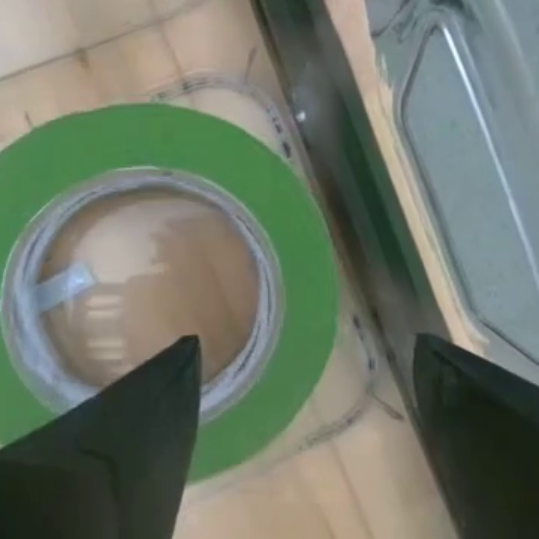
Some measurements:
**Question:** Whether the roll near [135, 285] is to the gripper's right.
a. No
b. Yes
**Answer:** a.

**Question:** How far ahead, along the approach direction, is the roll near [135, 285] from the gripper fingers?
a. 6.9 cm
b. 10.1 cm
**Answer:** a.

